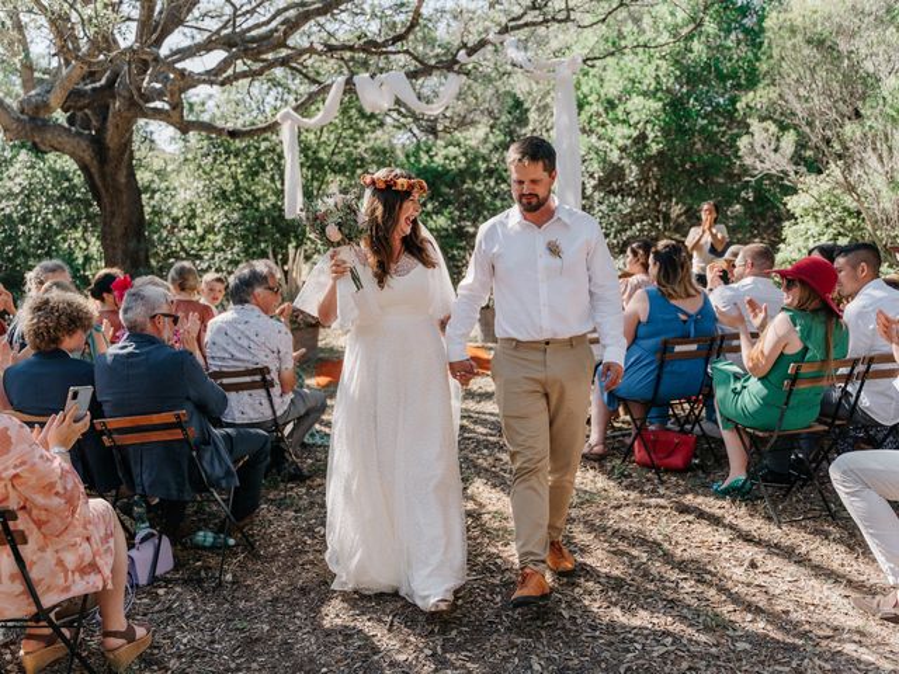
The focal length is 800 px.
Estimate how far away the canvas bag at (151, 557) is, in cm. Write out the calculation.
Endpoints: (146, 528), (146, 586)
Actual size ≈ 31.1 cm
Size in pixels = 586 - 528 = 58 px
Distance from the camera = focal length × actual size / size in pixels = 800 × 31.1 / 58 = 429.0 cm
